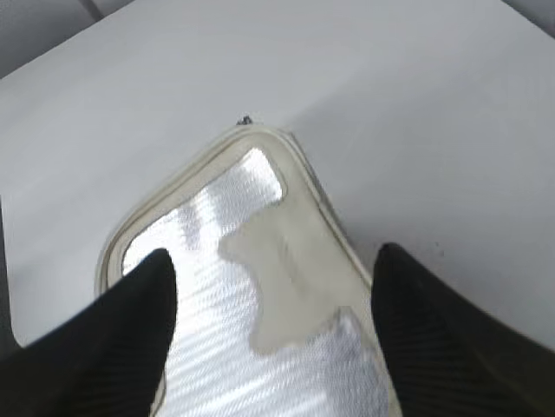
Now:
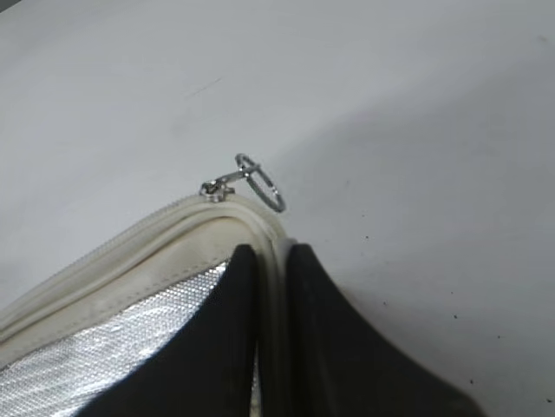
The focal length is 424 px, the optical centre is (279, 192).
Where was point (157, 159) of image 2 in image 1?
[169, 149]
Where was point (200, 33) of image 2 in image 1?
[187, 66]
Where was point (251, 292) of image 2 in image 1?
on the gripper
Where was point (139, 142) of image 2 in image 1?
[154, 140]
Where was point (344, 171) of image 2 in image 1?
[297, 135]
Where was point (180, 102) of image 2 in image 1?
[180, 111]
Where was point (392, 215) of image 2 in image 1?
[328, 154]
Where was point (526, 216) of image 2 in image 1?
[402, 141]
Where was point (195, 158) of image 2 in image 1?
[197, 144]
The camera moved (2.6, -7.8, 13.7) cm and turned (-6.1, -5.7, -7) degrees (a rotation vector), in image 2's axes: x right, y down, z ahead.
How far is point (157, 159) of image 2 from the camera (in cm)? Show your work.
Same point in image 1: (169, 149)
Lens distortion: small
Corrected for the turn = (169, 149) rotated by (6.1, 5.7, 7) degrees = (220, 94)
Shift in y = 94 - 159 = -65 px
Pixels from centre = 94 - 192 = -98 px
Depth = (focal length × move down - pixels from centre × move ahead) / shift = (424 × (-7.8) - (-98) × 13.7) / (-65) = (-3307.2 - (-1342.6)) / (-65) = -1964.6 / (-65) = 30.2 cm
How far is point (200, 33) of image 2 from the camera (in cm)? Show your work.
Same point in image 1: (187, 66)
Lens distortion: small
Corrected for the turn = (187, 66) rotated by (6.1, 5.7, 7) degrees = (247, 9)
Shift in x = 247 - 200 = 47 px
Pixels from centre = 247 - 279 = -32 px
Depth = (focal length × move right - pixels from centre × move ahead) / shift = (424 × 2.6 - (-32) × 13.7) / 47 = (1102.4 - (-438.4)) / 47 = 1540.8 / 47 = 32.8 cm
